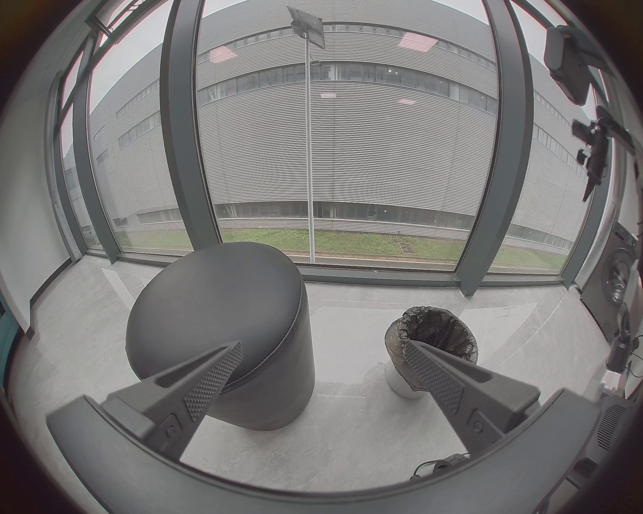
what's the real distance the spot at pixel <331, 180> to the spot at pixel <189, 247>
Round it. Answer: about 100 cm
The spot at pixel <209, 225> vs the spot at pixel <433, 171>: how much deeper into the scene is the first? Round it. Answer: about 19 cm
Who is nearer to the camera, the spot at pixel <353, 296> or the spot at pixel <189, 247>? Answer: the spot at pixel <353, 296>
